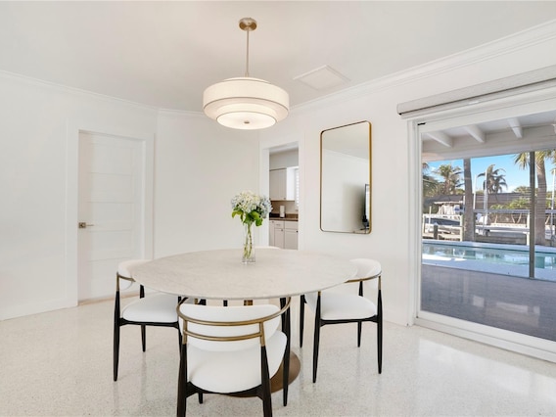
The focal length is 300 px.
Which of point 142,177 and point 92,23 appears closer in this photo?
point 92,23

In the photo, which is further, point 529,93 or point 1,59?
point 1,59

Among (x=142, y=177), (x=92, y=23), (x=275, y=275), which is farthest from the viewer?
(x=142, y=177)

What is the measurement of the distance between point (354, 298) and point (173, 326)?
1269 millimetres

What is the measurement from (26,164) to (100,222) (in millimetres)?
933

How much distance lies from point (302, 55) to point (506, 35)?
1.52 meters

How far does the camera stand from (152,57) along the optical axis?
2.62m

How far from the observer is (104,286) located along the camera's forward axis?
3.70m

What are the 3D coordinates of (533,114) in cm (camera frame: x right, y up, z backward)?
(196, 72, -231)

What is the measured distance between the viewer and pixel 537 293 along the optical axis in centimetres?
242

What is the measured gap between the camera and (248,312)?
1.26 metres

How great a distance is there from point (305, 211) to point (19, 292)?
317cm

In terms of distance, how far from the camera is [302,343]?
2495 millimetres

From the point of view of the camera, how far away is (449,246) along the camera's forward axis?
284 cm

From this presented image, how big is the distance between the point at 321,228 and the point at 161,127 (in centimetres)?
251

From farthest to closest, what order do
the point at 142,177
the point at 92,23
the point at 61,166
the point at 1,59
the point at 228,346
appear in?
the point at 142,177 > the point at 61,166 > the point at 1,59 > the point at 92,23 > the point at 228,346

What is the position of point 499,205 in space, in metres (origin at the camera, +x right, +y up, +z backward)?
(1.87, 0.03, -2.53)

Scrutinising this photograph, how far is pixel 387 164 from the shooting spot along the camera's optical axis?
306 centimetres

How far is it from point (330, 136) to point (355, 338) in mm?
2181

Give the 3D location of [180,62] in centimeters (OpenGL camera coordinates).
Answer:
(-87, 131, -270)

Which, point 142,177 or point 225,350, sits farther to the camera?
point 142,177

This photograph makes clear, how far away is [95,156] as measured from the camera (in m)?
3.60

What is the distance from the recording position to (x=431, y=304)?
295 centimetres
